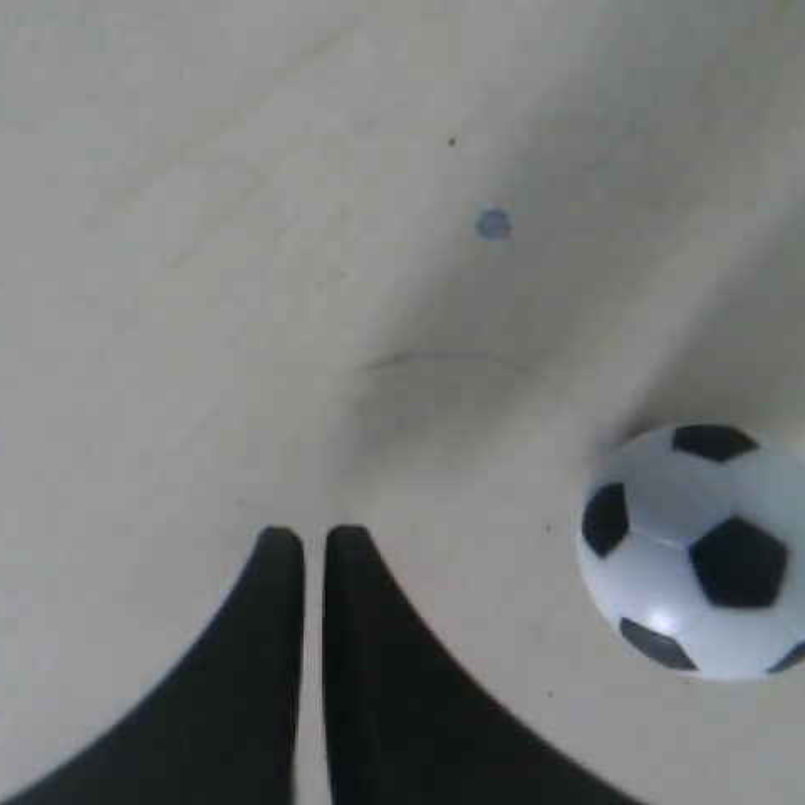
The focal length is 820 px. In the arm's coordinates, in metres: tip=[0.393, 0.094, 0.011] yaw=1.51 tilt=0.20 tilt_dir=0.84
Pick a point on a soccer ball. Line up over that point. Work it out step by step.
Soccer ball: at (716, 544)
Going straight down, the gripper lands at: (308, 534)
Offset right in the picture ≈ 0.046 m
Offset up in the picture ≈ 0.018 m
Picture right, in the arm's axes = (cos(yaw), sin(yaw)) = (cos(1.51), sin(1.51)) = (0.061, 0.998)
Picture up, in the arm's axes = (-sin(yaw), cos(yaw)) = (-0.998, 0.061)
Move = offset right × picture right + offset up × picture up = 0.046 × (0.061, 0.998) + 0.018 × (-0.998, 0.061) = (-0.015, 0.047) m
Goal = tip + move = (0.393, 0.094) + (-0.015, 0.047) = (0.378, 0.141) m
Length of the move = √((-0.015)² + 0.047²) = 0.049 m
Already lined up (within 0.02 m)? 0.049 ≥ 0.02, so no
